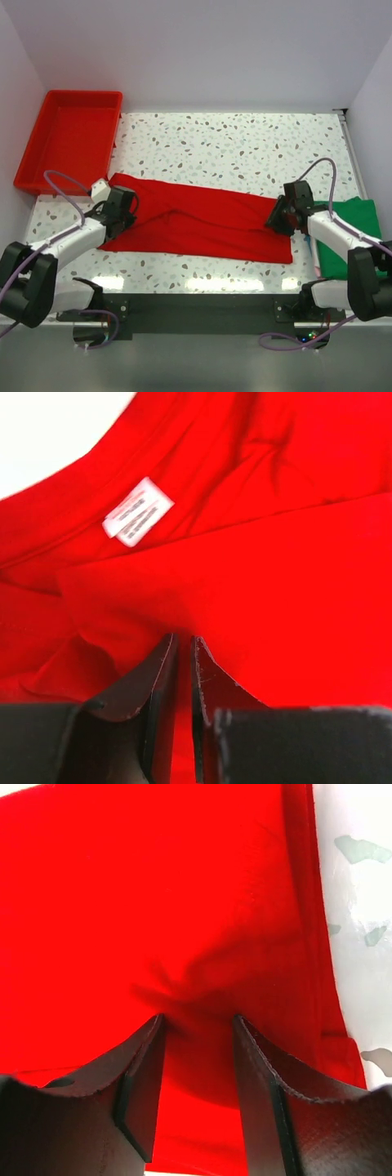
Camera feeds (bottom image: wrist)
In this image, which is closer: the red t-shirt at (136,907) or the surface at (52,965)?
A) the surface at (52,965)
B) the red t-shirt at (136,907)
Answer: B
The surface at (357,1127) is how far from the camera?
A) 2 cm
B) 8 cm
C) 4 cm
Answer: C
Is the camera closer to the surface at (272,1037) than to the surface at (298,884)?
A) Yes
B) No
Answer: B
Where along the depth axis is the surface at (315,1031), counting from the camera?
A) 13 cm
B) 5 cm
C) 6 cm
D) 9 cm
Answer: A
